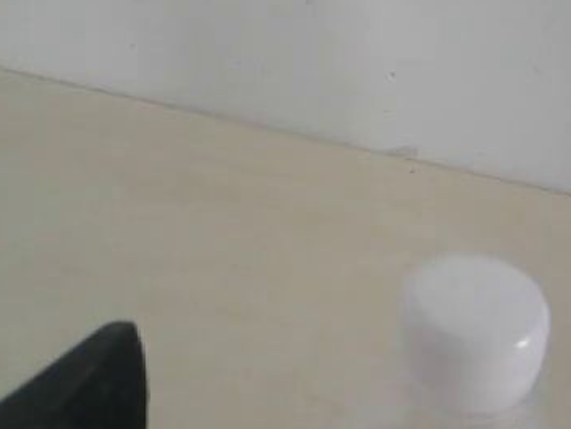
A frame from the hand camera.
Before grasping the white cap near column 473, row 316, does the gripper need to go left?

no

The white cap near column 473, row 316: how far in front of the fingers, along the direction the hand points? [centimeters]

3.8 centimeters

